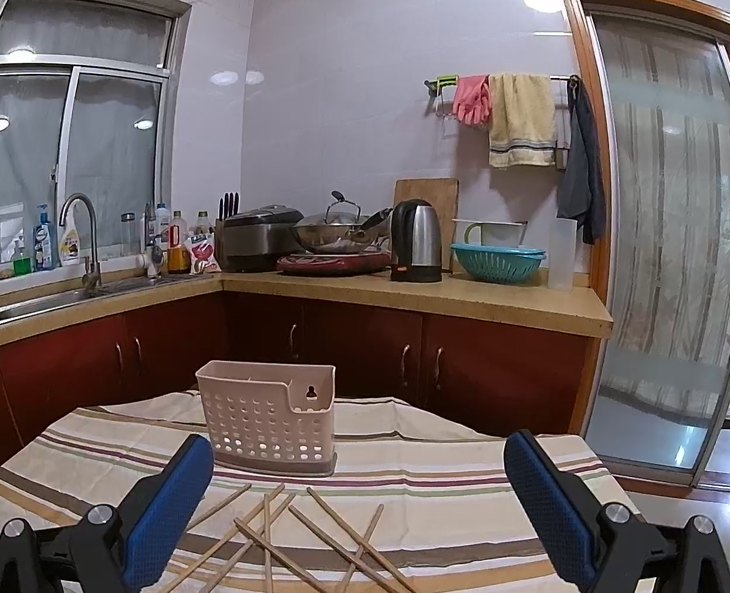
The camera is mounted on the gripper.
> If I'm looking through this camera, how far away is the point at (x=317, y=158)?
Around 157.8 cm.
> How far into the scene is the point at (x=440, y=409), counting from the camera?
Around 81.3 cm.
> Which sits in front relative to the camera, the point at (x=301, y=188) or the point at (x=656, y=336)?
The point at (x=656, y=336).
